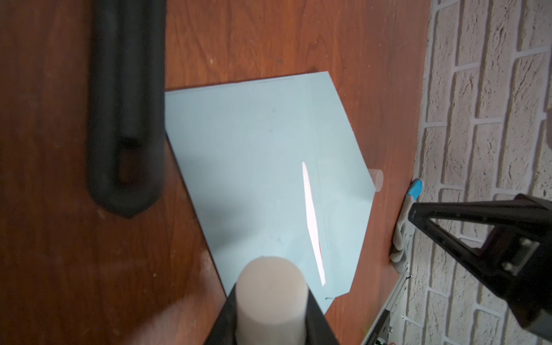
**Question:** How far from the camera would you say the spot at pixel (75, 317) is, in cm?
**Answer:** 7.0

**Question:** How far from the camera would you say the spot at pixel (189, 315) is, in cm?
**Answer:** 10.2

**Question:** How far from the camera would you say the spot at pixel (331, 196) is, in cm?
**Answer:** 19.2

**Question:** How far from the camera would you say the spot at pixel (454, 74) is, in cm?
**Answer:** 47.4

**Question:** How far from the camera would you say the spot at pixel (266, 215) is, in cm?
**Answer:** 13.3

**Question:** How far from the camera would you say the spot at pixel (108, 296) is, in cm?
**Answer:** 7.7

